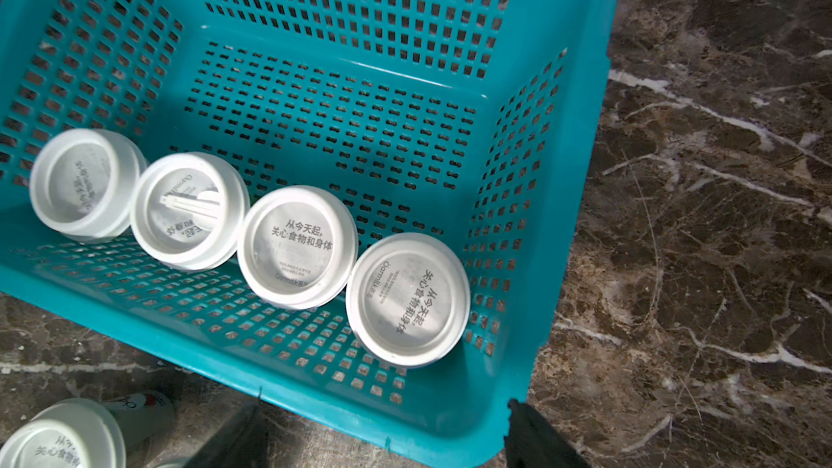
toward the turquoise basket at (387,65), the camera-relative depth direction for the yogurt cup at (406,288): farther
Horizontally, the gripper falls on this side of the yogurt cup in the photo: left
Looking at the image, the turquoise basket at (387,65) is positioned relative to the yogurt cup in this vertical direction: up.
